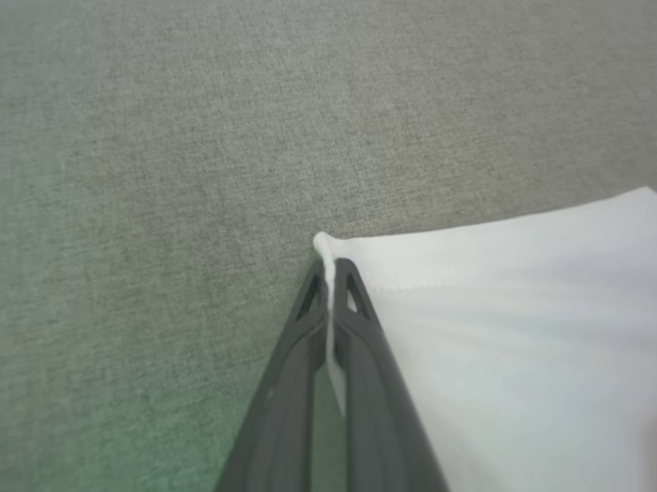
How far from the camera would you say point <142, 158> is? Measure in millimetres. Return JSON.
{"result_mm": 105}
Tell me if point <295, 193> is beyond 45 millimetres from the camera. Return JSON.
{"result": true}
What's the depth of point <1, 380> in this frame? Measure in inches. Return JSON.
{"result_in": 3.1}
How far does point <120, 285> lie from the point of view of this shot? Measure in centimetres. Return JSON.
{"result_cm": 9.1}
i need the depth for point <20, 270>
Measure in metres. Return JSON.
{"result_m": 0.088}
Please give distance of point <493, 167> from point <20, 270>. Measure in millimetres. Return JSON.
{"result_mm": 156}
